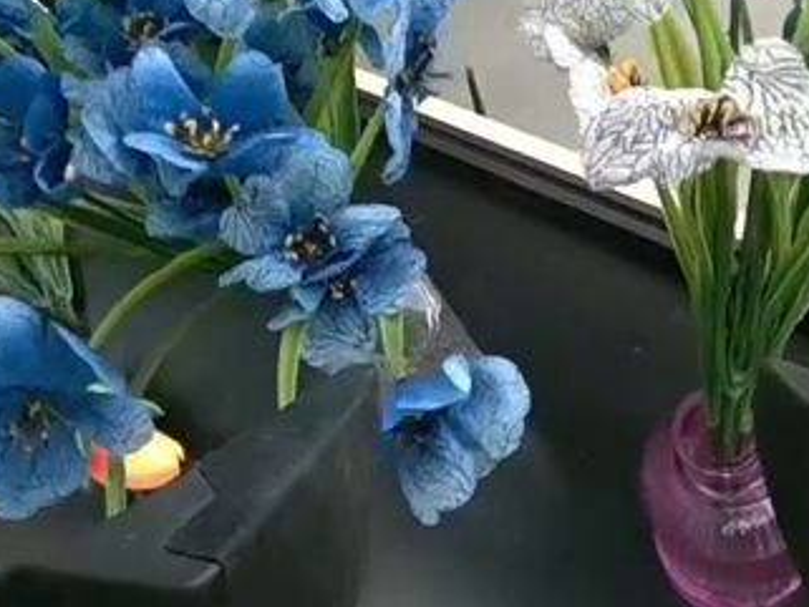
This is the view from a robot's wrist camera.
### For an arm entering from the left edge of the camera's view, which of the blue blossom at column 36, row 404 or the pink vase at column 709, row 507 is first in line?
The blue blossom.

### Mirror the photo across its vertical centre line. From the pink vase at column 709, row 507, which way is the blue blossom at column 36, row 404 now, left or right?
Right.

